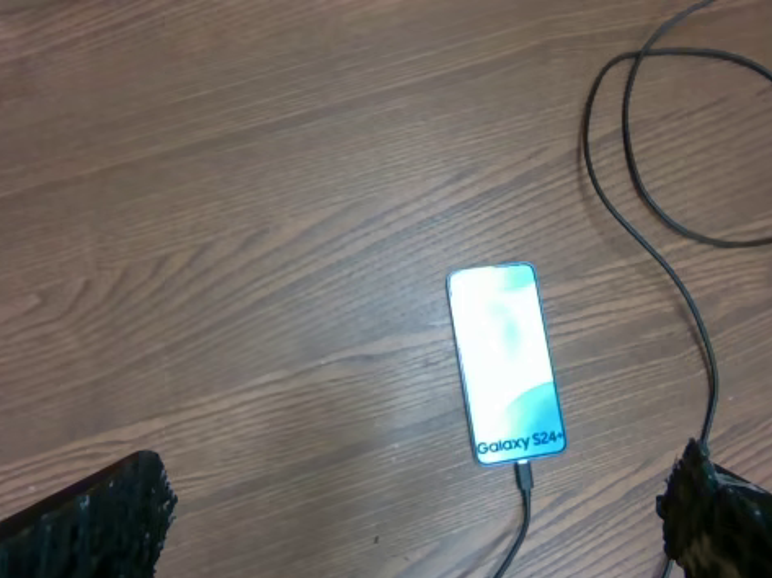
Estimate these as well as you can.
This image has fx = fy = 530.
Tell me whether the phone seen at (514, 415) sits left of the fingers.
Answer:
nope
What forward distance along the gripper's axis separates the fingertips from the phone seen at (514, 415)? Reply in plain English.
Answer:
Close to 0.270 m.
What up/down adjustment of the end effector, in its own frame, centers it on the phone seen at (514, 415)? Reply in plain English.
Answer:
You'd move 0.203 m down.
